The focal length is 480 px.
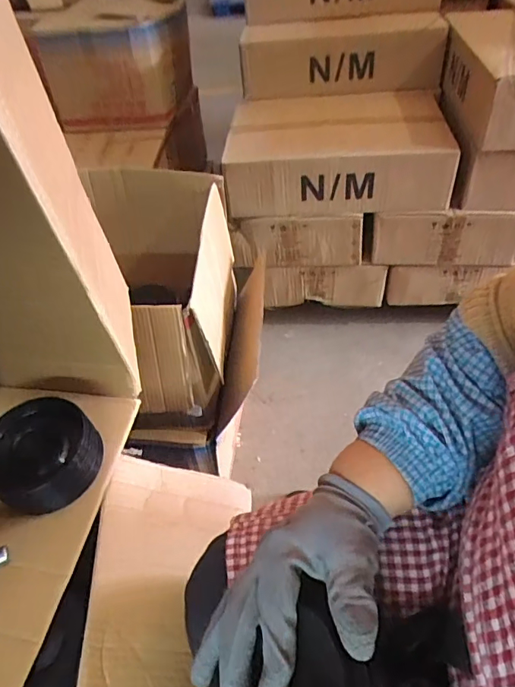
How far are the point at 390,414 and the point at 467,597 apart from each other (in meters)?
0.13

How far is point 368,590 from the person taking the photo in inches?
11.53

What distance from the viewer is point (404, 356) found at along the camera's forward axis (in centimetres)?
170.9

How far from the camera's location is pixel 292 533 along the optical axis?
328 millimetres

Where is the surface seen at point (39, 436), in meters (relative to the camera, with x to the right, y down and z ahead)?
(-0.251, 0.107, 0.555)

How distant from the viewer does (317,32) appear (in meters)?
1.76

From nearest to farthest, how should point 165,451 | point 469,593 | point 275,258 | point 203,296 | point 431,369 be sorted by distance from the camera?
point 469,593, point 431,369, point 165,451, point 203,296, point 275,258

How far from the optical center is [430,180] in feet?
4.61

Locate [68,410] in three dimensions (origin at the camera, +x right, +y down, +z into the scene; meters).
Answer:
(-0.226, 0.080, 0.576)

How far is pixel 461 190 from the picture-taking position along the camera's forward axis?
4.692 feet

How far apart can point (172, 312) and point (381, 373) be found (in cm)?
102.7

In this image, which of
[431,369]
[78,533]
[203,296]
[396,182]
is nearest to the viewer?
[431,369]

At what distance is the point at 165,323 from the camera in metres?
0.83

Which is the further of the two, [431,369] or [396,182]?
[396,182]

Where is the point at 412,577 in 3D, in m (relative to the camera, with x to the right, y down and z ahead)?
(0.121, 0.183, 0.376)

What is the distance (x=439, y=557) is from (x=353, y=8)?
6.722 feet

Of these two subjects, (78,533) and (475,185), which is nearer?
(78,533)

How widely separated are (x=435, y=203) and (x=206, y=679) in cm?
142.1

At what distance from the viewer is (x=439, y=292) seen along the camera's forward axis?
1.68m

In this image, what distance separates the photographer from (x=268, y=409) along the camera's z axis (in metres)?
1.53

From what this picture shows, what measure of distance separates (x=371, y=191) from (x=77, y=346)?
43.13 inches

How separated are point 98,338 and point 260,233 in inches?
43.16

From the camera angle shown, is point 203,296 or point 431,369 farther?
point 203,296
